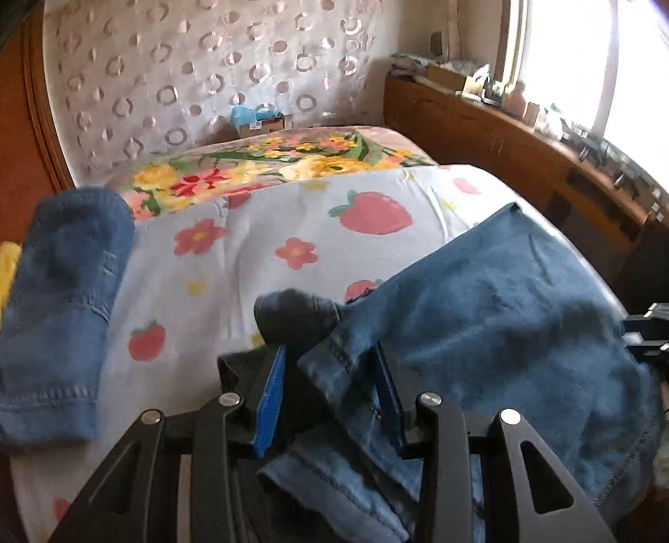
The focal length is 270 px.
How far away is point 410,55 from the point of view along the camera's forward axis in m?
1.43

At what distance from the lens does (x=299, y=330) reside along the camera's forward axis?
12.0 cm

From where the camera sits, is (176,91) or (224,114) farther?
(224,114)

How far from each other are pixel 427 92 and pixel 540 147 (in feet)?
2.84

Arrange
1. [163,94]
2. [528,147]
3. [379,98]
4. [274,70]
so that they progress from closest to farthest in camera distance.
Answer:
[528,147], [163,94], [274,70], [379,98]

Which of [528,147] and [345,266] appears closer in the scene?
[345,266]

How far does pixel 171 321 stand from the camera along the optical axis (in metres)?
0.17

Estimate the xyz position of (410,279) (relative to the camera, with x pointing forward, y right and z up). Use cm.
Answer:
(13.7, 3.9, -0.4)

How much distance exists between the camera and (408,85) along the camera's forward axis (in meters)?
1.53

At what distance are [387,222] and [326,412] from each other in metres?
0.20

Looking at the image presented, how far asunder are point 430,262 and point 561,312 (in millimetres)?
97

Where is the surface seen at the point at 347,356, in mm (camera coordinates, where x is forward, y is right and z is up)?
(107, 5, -35)

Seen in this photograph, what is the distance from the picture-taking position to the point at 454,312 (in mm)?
135

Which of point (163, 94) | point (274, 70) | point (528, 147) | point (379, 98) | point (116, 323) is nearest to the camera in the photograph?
point (116, 323)

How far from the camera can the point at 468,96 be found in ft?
3.97

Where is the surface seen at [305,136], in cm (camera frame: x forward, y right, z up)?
(114.1, -13.1, 62.7)

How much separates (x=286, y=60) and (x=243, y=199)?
1732 millimetres

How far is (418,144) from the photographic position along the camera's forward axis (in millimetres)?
1692

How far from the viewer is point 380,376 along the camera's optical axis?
9.5 centimetres

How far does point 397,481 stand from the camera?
8.2 cm

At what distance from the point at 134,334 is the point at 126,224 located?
12.9 centimetres

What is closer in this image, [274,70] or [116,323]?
[116,323]

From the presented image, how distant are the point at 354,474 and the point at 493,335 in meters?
0.10
